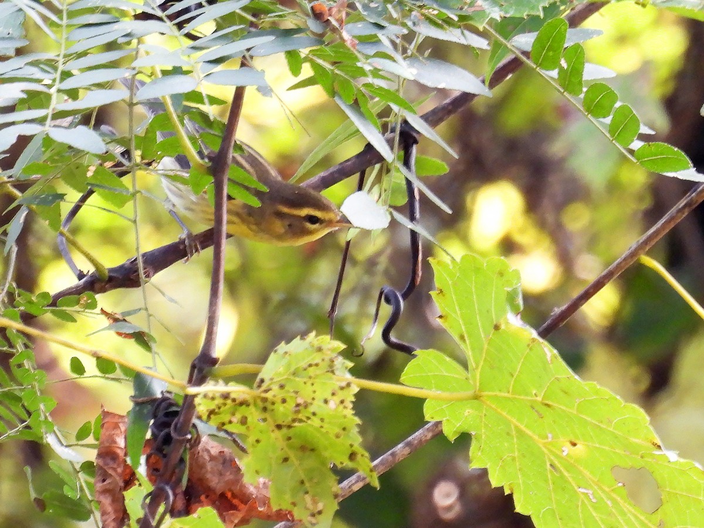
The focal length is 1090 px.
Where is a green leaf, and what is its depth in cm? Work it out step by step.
Location: (141, 415)
Endpoints: (131, 465), (148, 376)
Span in the image = √((148 − 131)² + (465 − 376)²) = 91 px
Actual span ≈ 3.7 cm
Depth = focal length × actual span / span in the image = 1090 × 3.7 / 91 = 44.3 cm
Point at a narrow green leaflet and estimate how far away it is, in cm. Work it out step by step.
Location: (662, 158)
Endpoints: (633, 152), (691, 163)
Span in the image = √((691 − 633)² + (163 − 152)²) = 59 px
Actual span ≈ 2.6 cm
Depth = focal length × actual span / span in the image = 1090 × 2.6 / 59 = 48.0 cm
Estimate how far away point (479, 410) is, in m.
0.472
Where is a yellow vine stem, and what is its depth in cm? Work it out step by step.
Location: (352, 380)
Endpoints: (188, 388), (475, 395)
Span in the image = √((475 − 188)² + (395 − 388)²) = 287 px
Actual span ≈ 10.9 cm
Depth = focal length × actual span / span in the image = 1090 × 10.9 / 287 = 41.4 cm
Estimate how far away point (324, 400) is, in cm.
42.5
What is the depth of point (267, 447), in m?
0.435
